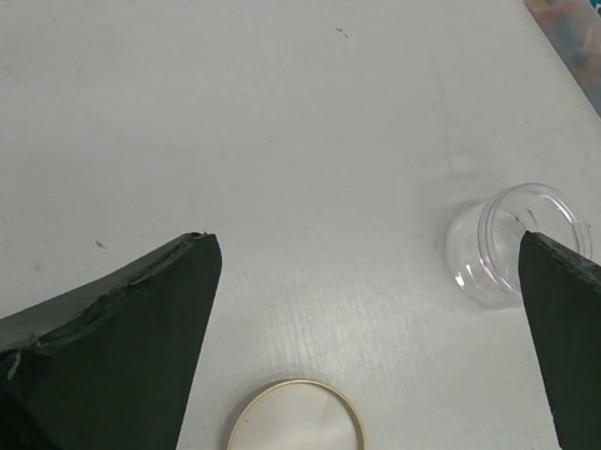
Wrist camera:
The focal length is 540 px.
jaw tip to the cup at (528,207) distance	27.1 centimetres.
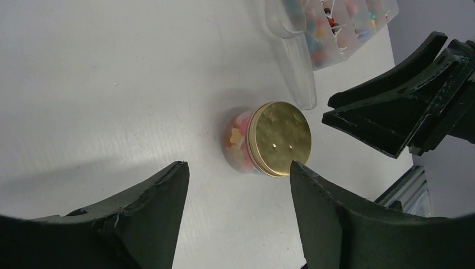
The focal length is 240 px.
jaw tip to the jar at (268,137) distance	11.1 centimetres.
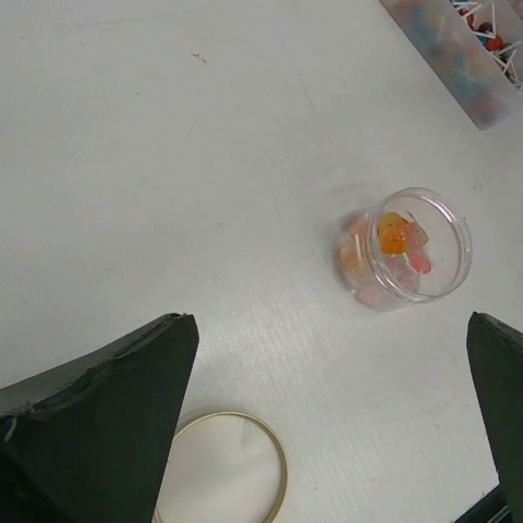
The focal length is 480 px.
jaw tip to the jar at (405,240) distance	22.3 centimetres.
